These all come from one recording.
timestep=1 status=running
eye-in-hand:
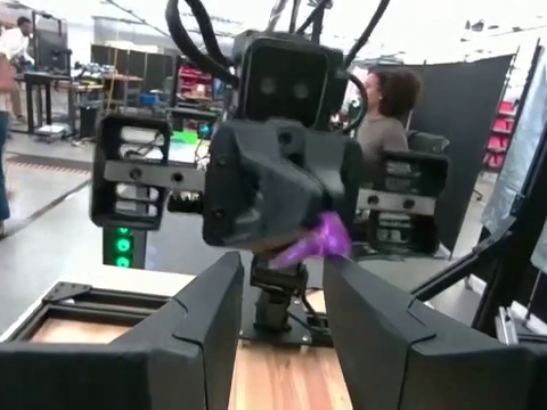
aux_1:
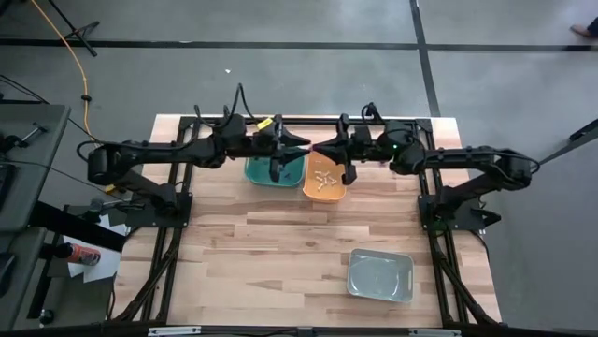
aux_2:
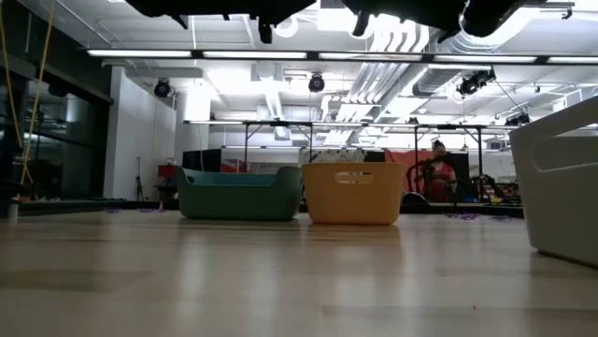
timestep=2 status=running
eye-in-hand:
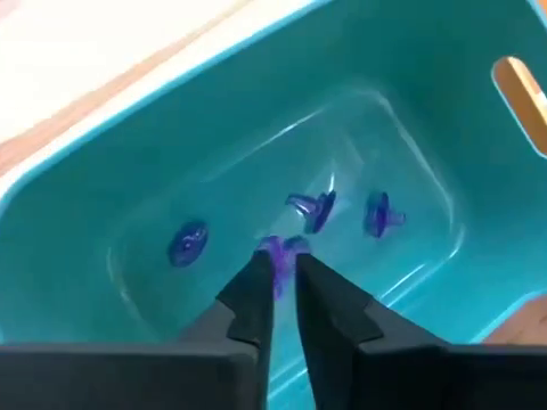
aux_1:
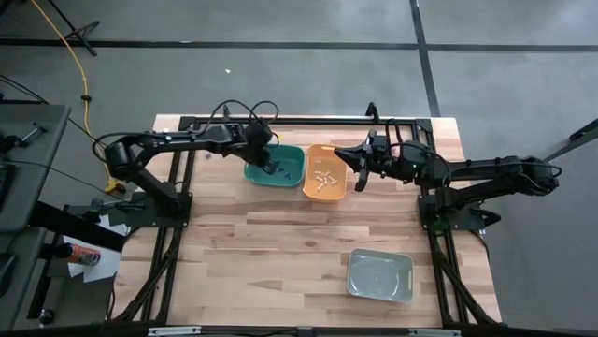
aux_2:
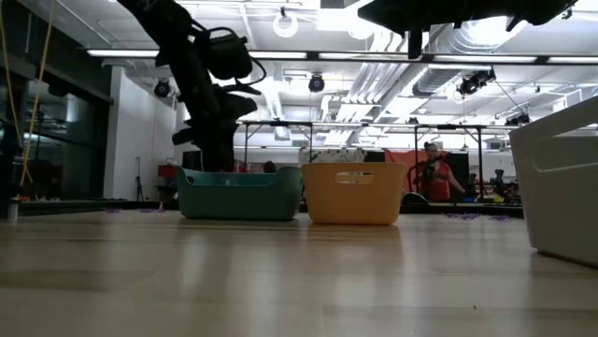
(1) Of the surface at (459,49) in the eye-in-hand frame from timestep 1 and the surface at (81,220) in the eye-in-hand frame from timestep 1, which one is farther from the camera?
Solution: surface at (459,49) in the eye-in-hand frame from timestep 1
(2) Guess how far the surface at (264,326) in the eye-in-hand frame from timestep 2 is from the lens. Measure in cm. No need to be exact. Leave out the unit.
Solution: 7
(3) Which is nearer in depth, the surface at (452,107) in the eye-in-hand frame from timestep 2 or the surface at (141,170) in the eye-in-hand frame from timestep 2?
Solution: surface at (141,170) in the eye-in-hand frame from timestep 2
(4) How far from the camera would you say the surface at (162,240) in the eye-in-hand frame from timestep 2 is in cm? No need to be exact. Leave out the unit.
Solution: 17
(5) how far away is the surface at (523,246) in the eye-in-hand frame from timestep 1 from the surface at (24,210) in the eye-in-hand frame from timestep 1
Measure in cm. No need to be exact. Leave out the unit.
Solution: 352
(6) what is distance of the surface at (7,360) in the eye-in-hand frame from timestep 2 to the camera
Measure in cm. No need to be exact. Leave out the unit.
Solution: 3
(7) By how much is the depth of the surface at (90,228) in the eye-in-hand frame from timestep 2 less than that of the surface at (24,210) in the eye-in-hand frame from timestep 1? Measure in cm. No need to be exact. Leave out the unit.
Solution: 289
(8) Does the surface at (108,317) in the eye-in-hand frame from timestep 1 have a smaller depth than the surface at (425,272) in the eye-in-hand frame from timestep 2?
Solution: No
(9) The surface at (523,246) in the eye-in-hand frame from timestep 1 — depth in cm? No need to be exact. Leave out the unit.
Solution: 57
